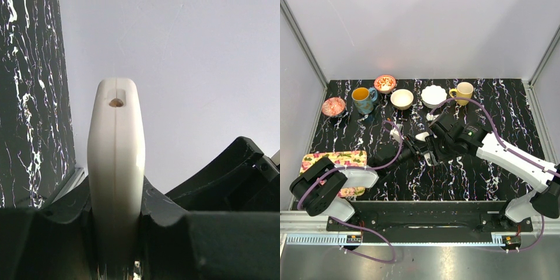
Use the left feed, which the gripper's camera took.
- the remote control @ [115, 134] grip opening: 18 mm
- the remote control @ [115, 134] len: 72 mm
- the remote control @ [115, 134] depth: 70 mm
